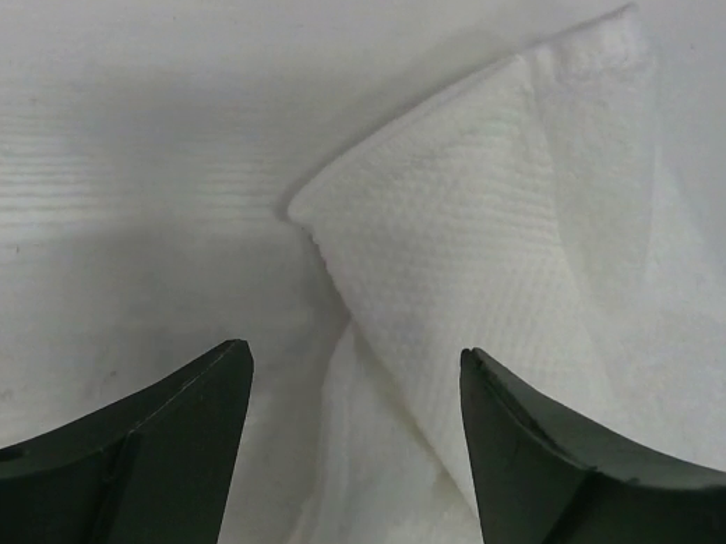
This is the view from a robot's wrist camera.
Q1. What's the depth of point column 7, row 230 in this frame, in centimeters?
A1. 14

Q2. What's the depth of point column 335, row 311 in this frame, in centimeters?
A2. 18

Q3. What's the depth of point column 324, row 38 in this frame, in centimeters?
A3. 17

Q4. What's the depth of point column 675, row 328 in this frame, in centimeters?
A4. 23

Q5. What's the depth of point column 122, row 76 in this frame, in centimeters?
A5. 15

Q6. What's the depth of point column 369, row 441 in this frame, in centimeters?
A6. 19

Q7. In this picture, how far from the camera is point column 381, row 470, in centimeters?
A7. 19

